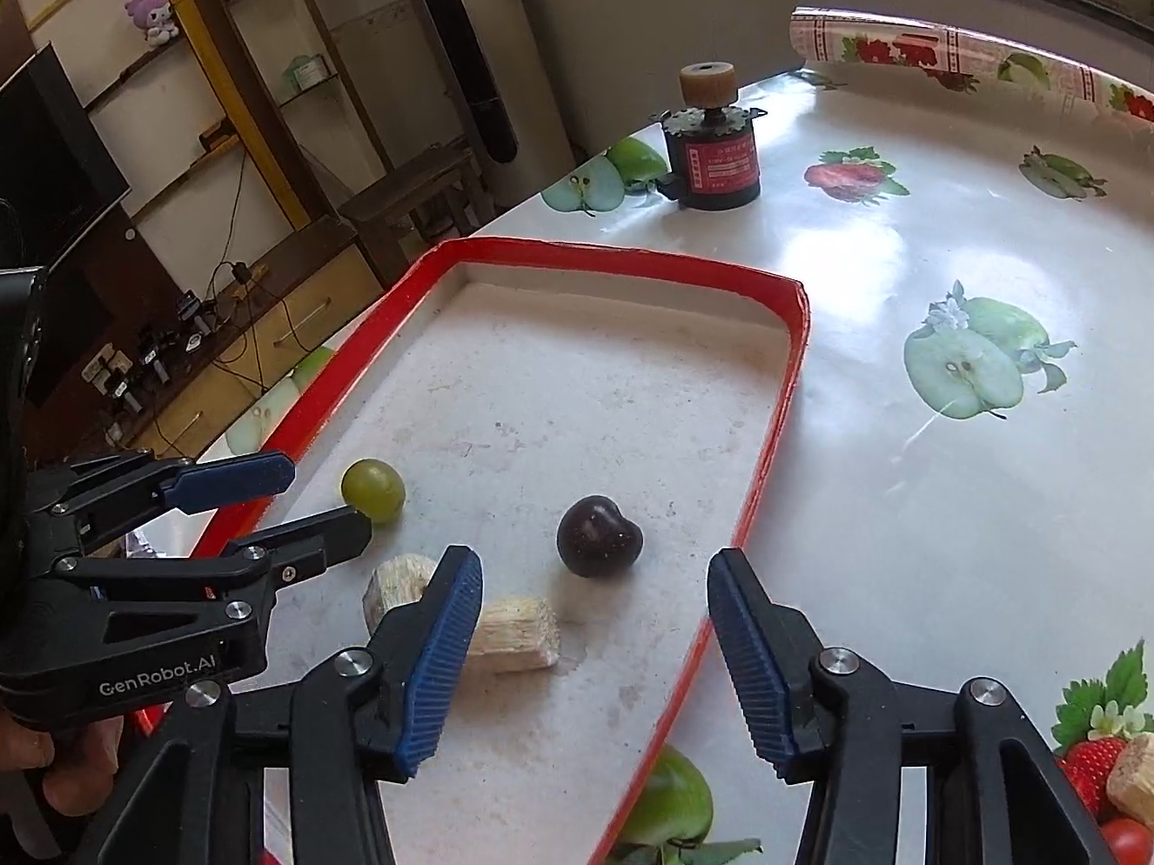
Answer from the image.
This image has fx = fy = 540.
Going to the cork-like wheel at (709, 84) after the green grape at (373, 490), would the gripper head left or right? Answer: Right.
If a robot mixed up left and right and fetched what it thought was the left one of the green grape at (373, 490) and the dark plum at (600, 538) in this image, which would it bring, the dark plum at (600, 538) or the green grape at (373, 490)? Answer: The dark plum.
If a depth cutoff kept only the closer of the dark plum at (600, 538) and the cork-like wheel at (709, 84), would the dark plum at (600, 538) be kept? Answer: Yes.
